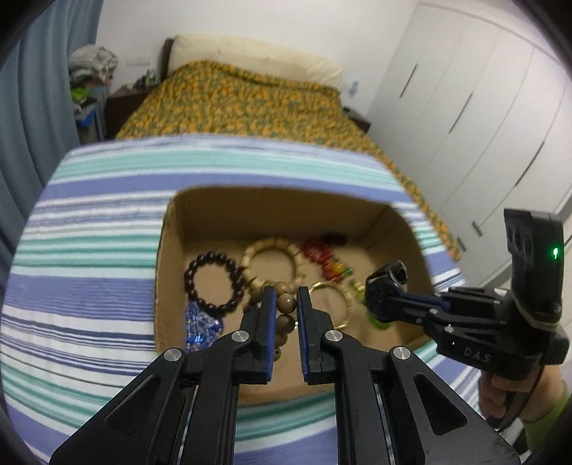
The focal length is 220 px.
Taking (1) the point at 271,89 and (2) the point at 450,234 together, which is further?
(1) the point at 271,89

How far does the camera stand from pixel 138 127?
34.68 inches

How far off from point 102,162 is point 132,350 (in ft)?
1.18

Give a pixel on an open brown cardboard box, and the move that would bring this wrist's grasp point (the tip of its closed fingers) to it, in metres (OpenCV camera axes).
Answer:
(200, 214), offset (-0.090, -0.059, 0.097)

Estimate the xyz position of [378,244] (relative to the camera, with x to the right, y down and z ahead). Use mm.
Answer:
(147, 11, 324)

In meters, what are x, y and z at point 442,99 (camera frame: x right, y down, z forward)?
(1.473, -1.284, 1.351)

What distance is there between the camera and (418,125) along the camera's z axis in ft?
5.61

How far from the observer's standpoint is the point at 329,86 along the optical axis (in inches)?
70.69

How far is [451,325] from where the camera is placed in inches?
4.23

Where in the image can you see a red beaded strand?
[316,253]

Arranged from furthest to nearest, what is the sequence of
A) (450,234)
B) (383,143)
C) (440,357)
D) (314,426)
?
(383,143), (450,234), (440,357), (314,426)

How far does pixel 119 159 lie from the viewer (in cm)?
32.3

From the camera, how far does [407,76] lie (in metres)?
1.65

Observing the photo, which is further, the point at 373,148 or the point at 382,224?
the point at 373,148

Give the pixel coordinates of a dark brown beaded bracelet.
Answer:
[213,281]

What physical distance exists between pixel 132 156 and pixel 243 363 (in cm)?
44.1

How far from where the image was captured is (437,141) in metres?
1.54

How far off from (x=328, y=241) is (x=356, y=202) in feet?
0.25

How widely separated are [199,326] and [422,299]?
0.21m

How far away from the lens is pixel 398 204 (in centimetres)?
48.0
